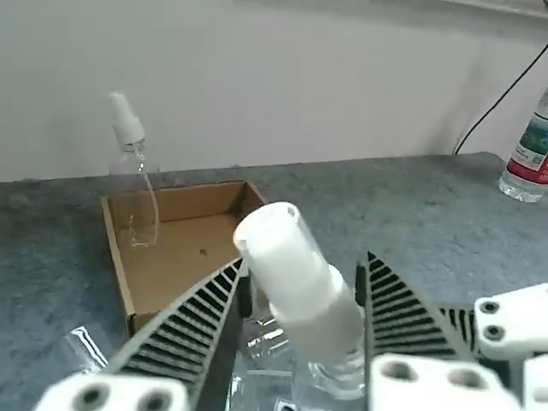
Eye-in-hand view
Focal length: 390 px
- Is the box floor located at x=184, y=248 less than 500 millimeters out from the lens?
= yes
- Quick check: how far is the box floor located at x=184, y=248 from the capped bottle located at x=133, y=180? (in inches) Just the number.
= 3.0
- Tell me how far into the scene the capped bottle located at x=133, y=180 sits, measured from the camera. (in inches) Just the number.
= 13.2
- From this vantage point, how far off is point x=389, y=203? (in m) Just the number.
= 0.470
